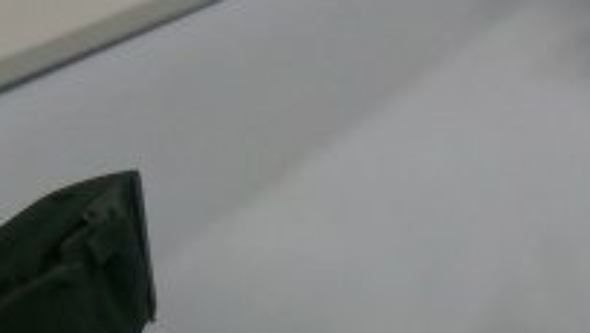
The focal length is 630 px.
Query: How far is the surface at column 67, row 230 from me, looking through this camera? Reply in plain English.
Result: The camera is separated from the surface at column 67, row 230 by 7.5 centimetres.
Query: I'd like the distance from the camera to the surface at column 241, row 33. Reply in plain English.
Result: In this image, the depth of the surface at column 241, row 33 is roughly 25.2 centimetres.
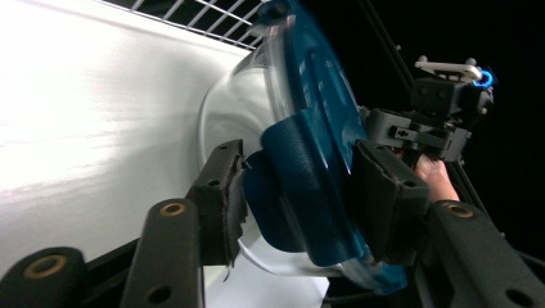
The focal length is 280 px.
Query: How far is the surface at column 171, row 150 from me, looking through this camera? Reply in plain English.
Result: The camera is separated from the surface at column 171, row 150 by 39.5 centimetres.
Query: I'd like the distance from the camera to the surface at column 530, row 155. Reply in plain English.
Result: In this image, the depth of the surface at column 530, row 155 is roughly 96.8 centimetres.
